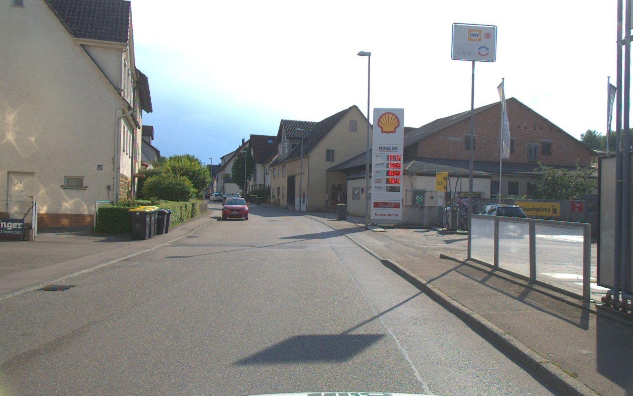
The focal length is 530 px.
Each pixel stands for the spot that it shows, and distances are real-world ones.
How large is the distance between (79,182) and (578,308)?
21270mm

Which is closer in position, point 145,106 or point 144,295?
point 144,295

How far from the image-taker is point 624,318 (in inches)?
241

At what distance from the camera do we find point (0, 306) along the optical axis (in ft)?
24.6

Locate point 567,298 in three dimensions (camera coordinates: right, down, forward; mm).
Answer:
(3401, 1360, 7360)

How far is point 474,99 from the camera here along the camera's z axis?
1231 centimetres

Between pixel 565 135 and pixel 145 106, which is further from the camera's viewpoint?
pixel 565 135

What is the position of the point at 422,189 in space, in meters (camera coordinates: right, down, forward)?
(6.82, -0.33, 35.88)

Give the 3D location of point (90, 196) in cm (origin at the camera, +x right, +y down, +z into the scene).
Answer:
(-992, 6, 2287)

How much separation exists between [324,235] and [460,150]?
89.1 ft

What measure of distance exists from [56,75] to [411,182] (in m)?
22.1

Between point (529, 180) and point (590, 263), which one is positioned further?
point (529, 180)

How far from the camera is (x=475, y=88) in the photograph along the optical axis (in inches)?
481

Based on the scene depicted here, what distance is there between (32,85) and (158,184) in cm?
1229

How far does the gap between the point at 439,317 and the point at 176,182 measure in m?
29.6

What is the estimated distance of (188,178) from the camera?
36.2 m

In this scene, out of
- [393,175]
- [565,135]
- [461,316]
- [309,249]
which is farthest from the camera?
[565,135]

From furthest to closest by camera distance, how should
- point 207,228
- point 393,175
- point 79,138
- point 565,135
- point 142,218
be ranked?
1. point 565,135
2. point 393,175
3. point 207,228
4. point 79,138
5. point 142,218

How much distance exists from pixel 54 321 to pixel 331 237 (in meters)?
15.6

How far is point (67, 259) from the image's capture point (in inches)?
506

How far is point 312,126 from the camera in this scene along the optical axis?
69251mm

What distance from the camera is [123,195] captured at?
79.1ft

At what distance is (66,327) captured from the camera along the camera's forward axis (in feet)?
20.8
